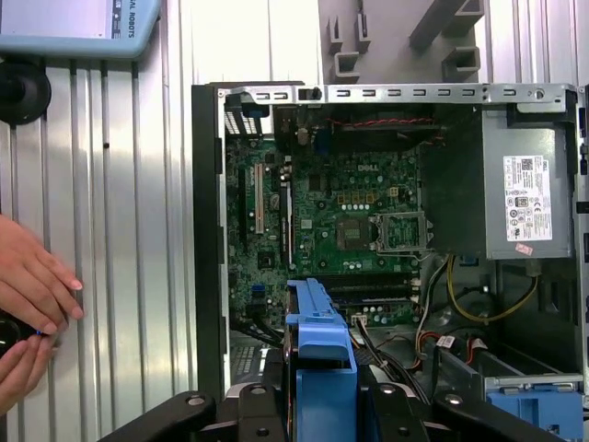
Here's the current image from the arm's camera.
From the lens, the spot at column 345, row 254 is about 18 in away.
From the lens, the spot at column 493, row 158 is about 13 in away.
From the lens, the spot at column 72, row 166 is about 19 in away.
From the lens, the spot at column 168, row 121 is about 19 in away.
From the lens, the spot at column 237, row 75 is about 19 in away.
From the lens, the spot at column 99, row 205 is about 19 in away.
